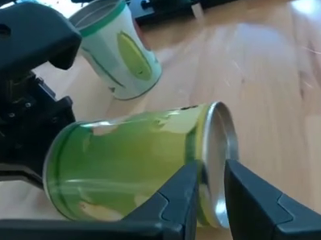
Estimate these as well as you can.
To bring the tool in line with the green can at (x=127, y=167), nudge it left.
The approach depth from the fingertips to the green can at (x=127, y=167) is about 10 mm.
